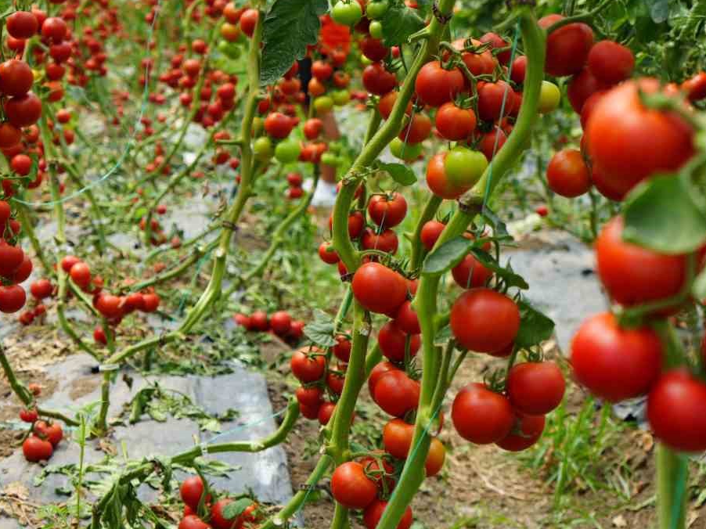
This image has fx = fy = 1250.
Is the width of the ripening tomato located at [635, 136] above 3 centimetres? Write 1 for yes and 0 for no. 1
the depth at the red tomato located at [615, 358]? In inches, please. 30.9 inches.
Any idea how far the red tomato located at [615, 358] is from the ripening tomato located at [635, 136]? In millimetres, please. They're about 141 millimetres apart.
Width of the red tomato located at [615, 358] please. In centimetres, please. Close to 5.9 centimetres.
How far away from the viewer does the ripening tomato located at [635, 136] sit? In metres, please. Around 0.745 metres.
